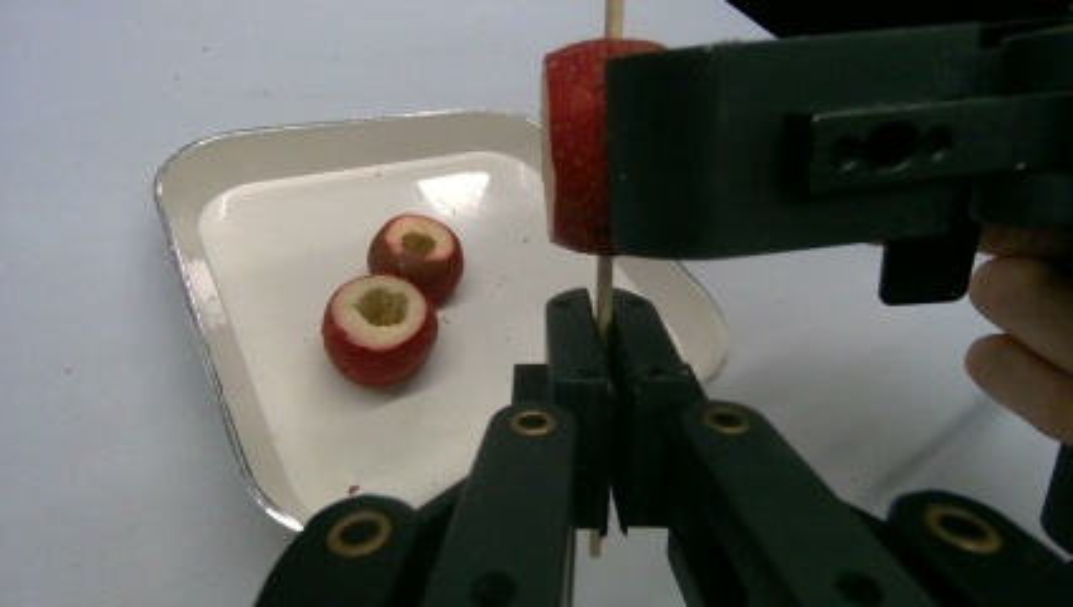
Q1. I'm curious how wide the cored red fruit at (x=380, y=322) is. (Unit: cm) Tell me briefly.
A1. Best guess: 3.0cm.

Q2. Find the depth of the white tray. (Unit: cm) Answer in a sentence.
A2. I'd say 19.5cm.

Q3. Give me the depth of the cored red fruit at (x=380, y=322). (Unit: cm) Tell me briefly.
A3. Depth: 15.1cm.

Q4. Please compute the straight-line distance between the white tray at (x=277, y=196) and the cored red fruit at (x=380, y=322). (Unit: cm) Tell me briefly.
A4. Roughly 7.9cm in a straight line.

